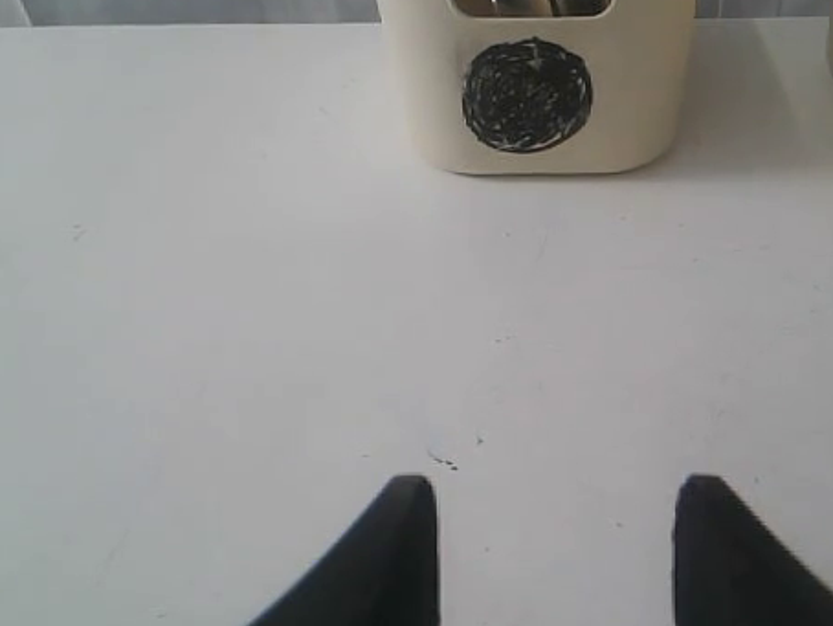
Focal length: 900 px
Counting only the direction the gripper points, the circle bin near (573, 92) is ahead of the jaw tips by 0.365 m.
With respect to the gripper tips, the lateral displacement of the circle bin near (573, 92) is 0.013 m to the right.
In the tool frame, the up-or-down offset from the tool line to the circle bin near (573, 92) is 0.009 m up.
